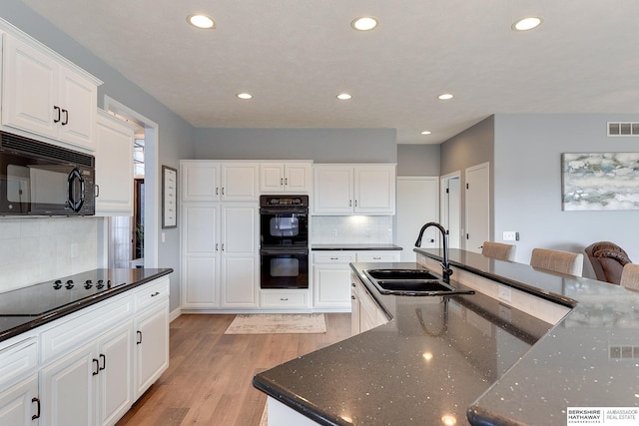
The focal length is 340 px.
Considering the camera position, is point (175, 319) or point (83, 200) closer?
point (83, 200)

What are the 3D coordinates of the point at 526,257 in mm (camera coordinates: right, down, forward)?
(2692, 584, 4367)

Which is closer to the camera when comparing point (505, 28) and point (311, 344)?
point (505, 28)

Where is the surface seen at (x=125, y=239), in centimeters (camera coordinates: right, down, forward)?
(-356, 49, 616)

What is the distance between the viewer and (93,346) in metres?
1.78

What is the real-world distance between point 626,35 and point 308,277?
380 cm

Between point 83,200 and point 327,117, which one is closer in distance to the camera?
point 83,200

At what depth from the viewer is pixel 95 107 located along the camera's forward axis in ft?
7.27

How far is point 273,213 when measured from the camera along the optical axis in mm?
4438

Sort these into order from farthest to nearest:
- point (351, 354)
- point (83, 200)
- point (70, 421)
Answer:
point (83, 200)
point (70, 421)
point (351, 354)

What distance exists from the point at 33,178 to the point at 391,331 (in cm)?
190

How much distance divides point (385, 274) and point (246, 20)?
205cm

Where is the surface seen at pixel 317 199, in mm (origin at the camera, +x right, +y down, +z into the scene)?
(-35, -197, 4738)

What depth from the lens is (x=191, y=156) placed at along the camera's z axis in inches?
194

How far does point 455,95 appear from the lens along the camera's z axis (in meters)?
3.67

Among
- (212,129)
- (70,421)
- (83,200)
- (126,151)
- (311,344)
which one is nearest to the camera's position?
(70,421)

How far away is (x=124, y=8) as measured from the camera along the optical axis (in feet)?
6.97

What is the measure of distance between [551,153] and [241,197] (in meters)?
4.10

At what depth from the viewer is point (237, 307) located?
450 cm

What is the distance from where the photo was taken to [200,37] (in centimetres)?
246

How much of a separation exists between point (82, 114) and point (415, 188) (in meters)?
5.36

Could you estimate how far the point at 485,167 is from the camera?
15.1ft

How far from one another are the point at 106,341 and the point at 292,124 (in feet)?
12.0
